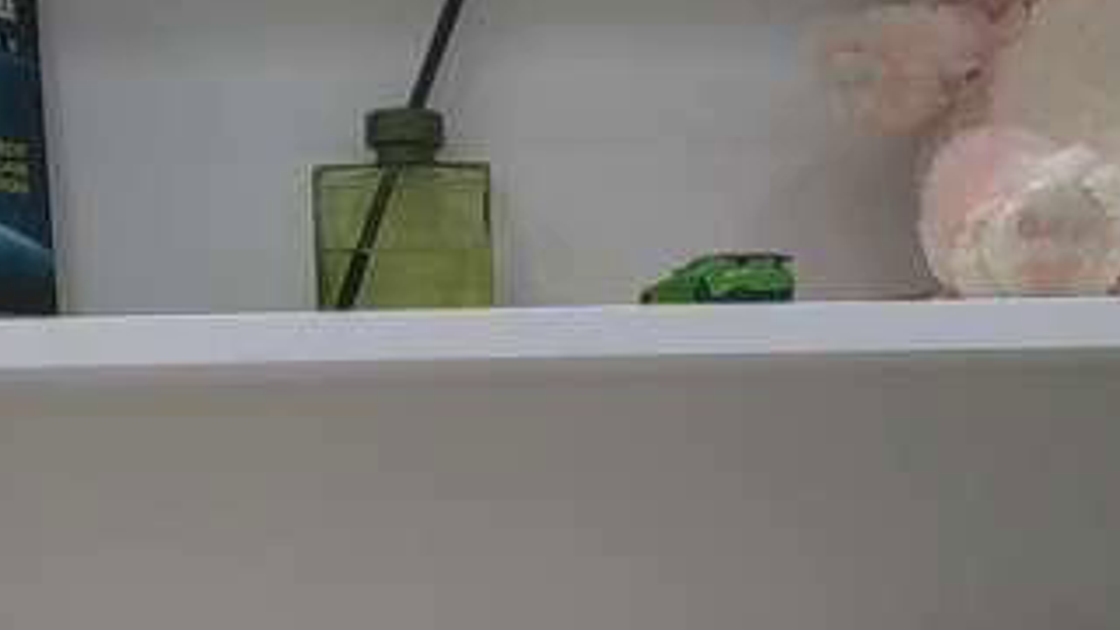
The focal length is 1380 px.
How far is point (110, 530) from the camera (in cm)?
73.5
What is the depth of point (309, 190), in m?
0.725
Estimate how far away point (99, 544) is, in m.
0.736
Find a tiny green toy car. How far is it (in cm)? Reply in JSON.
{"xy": [729, 278], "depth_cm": 52.8}
